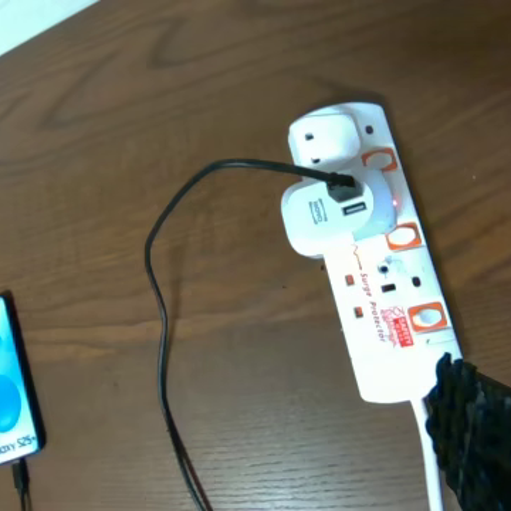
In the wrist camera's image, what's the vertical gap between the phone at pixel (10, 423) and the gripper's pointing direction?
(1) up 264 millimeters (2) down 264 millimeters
(2) down 264 millimeters
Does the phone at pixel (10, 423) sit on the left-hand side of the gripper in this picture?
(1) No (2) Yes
(2) Yes
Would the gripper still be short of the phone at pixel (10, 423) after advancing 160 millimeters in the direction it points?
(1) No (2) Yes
(2) Yes
